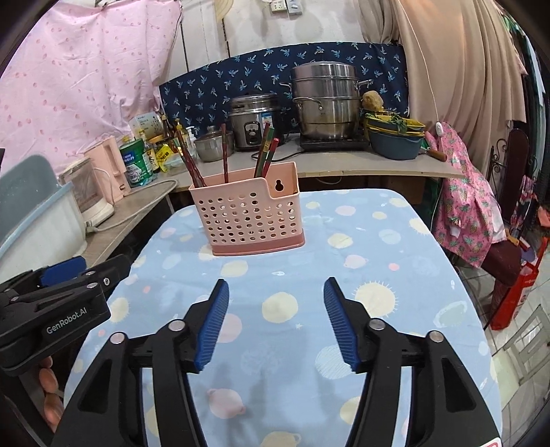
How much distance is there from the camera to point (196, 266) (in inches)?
15.44

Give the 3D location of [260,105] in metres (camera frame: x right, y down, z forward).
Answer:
(-0.068, -0.540, 0.799)

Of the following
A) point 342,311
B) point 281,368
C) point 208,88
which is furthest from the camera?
point 208,88

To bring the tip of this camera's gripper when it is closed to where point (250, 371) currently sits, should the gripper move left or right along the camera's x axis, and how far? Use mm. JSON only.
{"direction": "left", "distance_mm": 33}

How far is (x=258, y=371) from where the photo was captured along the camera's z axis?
218 mm

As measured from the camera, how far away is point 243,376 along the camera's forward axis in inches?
8.38

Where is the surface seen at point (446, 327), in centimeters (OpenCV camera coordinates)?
(23.3, 13.3, 20.0)

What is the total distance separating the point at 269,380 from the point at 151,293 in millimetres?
273

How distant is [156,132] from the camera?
1015mm

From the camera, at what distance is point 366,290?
0.288 m

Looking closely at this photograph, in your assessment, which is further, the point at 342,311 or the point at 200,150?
the point at 200,150

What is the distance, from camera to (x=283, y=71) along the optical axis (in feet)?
2.891

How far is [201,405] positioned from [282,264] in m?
0.258

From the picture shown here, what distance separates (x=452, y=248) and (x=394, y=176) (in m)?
0.434

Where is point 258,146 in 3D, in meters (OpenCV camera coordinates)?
(-0.079, -0.374, 0.892)

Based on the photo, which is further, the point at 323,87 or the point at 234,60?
the point at 234,60

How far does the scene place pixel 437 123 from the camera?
602mm

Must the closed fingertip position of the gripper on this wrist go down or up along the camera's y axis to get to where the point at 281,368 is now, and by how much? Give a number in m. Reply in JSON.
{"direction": "down", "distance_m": 0.128}

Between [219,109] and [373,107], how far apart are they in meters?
0.838

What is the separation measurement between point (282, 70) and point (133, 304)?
45.87 inches

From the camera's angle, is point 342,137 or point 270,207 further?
point 342,137

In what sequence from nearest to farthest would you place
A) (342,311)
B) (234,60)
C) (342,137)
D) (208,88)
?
(342,311) → (342,137) → (234,60) → (208,88)

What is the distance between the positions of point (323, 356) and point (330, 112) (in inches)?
30.11

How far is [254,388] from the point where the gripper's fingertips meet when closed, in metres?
0.165

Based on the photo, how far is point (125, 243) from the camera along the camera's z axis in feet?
1.938

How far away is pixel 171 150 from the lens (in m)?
0.959

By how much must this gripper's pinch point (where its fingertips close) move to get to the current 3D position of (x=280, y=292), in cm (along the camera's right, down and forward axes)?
(0.5, 5.7, 18.6)
